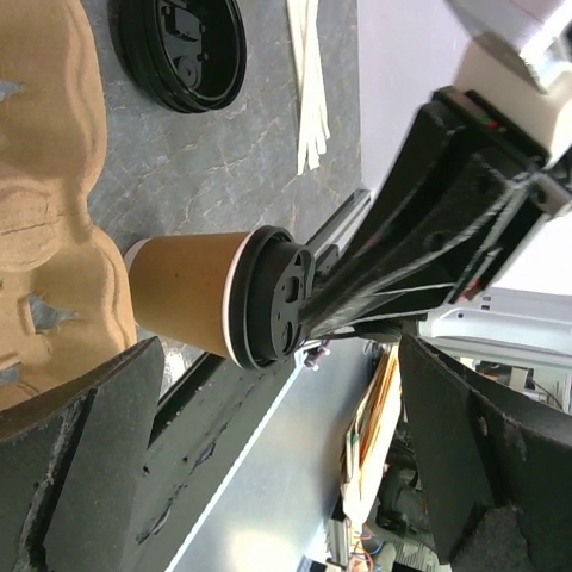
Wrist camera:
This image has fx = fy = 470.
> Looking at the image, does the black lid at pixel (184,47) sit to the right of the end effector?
no
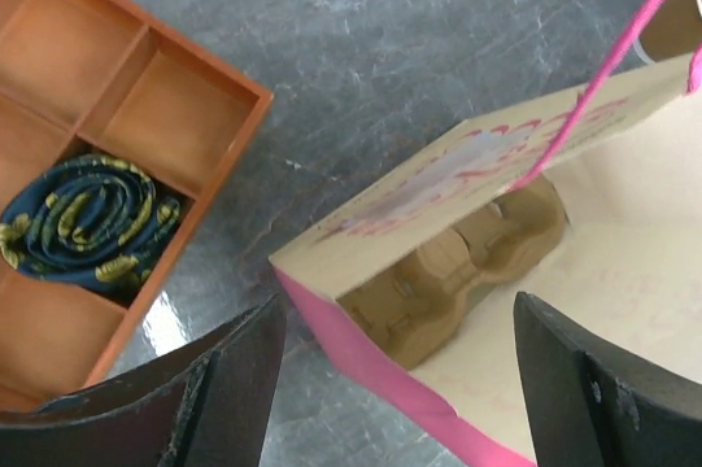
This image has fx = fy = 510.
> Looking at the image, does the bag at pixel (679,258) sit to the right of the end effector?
yes
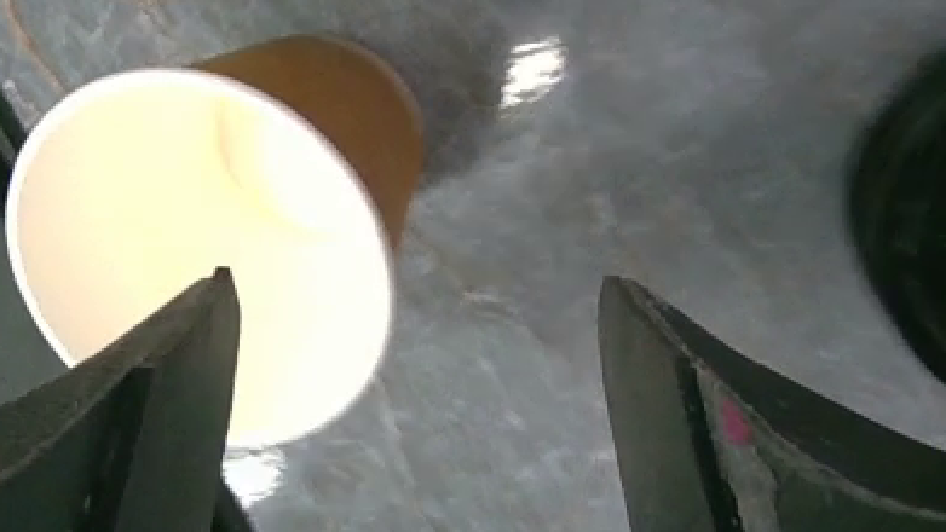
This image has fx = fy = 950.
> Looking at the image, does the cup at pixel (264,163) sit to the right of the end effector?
no
